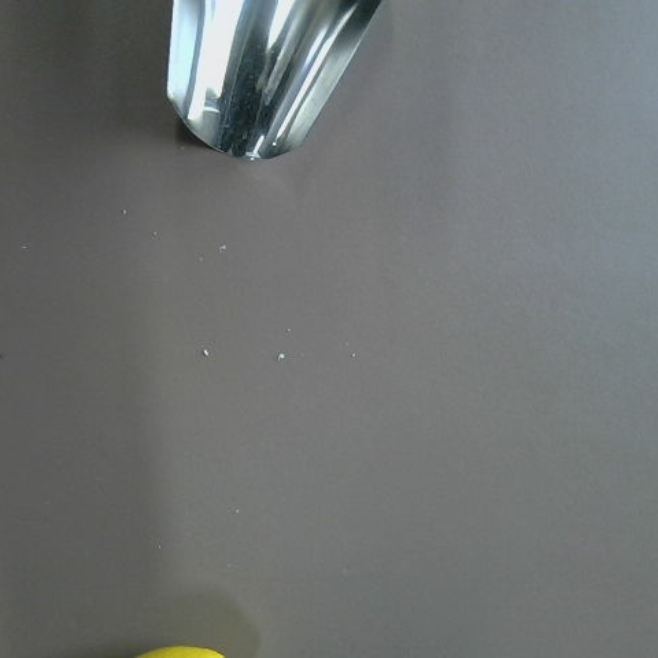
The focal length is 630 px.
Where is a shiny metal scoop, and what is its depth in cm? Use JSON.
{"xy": [258, 67], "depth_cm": 30.9}
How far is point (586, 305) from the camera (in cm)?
33.8
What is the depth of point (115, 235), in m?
0.33
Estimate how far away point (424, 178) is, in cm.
32.9
